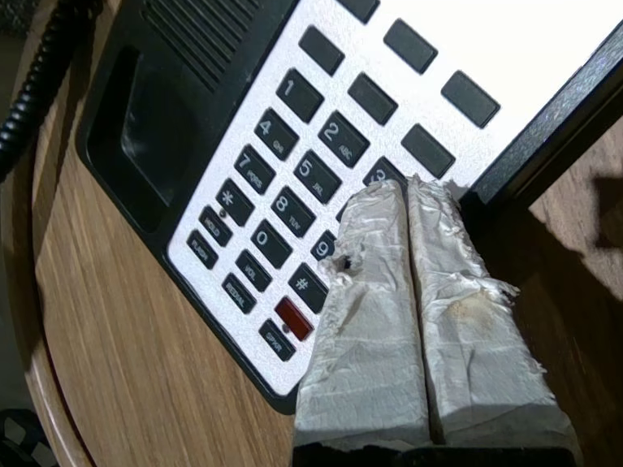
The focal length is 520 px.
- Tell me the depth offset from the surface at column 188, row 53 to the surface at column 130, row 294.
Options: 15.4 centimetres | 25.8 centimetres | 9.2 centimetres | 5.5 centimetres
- 9.2 centimetres
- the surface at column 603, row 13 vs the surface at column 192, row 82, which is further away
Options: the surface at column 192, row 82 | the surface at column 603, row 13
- the surface at column 192, row 82
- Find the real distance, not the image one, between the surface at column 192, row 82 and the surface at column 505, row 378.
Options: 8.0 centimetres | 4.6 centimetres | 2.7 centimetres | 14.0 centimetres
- 14.0 centimetres
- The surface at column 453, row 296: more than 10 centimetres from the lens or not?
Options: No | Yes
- No
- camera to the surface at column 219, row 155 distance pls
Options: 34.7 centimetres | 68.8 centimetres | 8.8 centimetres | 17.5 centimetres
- 17.5 centimetres
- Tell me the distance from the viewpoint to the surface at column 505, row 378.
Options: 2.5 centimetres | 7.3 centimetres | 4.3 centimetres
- 7.3 centimetres
